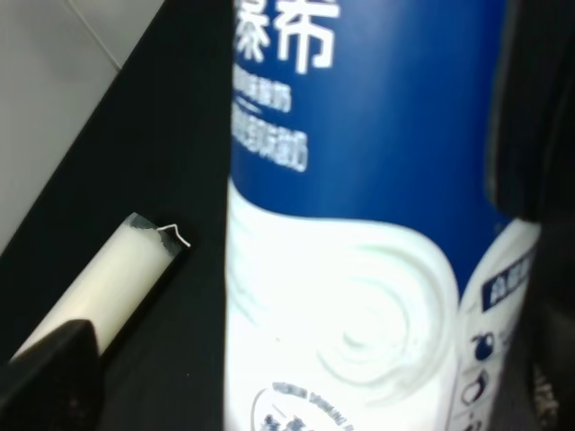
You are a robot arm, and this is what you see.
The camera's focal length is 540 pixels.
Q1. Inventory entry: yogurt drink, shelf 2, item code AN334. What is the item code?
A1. The item code is AN334.

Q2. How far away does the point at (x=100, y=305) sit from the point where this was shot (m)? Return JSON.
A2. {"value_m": 0.388}

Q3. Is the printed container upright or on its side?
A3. It can't be told for sure from this view

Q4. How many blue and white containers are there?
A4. Just one

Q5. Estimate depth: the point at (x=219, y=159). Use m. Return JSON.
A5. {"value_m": 0.463}

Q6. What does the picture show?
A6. A close view of a blue and white printed container with Chinese text, beside a pale cylindrical object on a black surface, with dark gripper parts at the edges.

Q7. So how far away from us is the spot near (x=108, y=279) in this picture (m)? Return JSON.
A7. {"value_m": 0.390}

